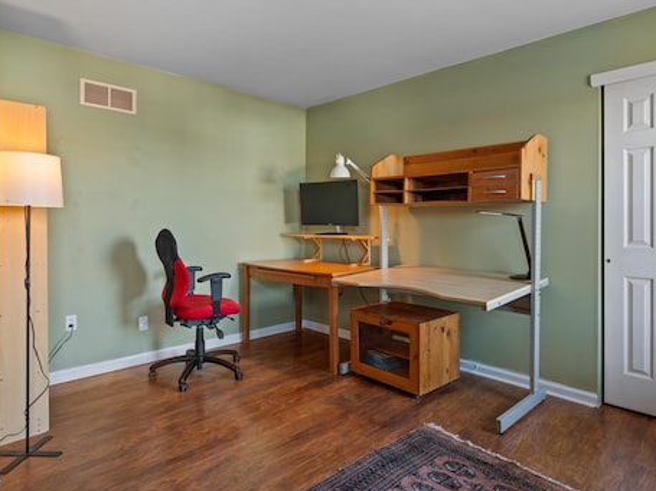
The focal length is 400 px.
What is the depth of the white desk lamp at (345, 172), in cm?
345.3
